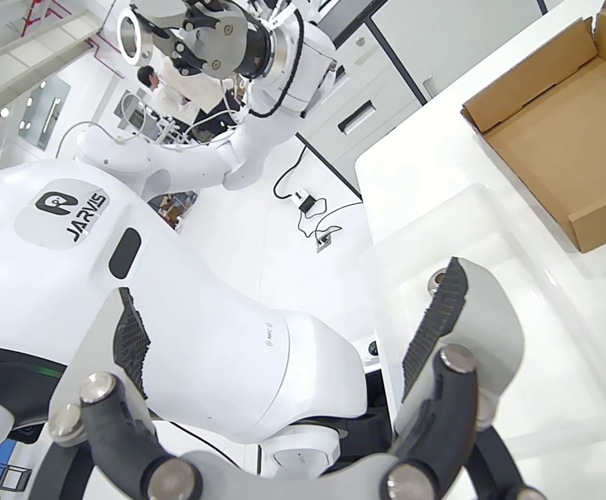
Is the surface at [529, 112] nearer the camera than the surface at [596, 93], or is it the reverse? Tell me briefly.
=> The surface at [596, 93] is nearer the lens.
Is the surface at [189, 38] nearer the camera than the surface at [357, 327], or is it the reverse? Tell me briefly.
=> The surface at [189, 38] is nearer the lens.
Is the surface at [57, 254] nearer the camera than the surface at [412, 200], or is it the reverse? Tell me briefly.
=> The surface at [57, 254] is nearer the lens.
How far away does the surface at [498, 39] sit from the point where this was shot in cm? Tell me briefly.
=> 85.1 centimeters.
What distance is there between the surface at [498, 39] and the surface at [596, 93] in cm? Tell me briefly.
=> 52.1 centimeters or so.
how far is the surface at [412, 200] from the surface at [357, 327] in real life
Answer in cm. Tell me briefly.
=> About 85.9 centimeters, straight-line.
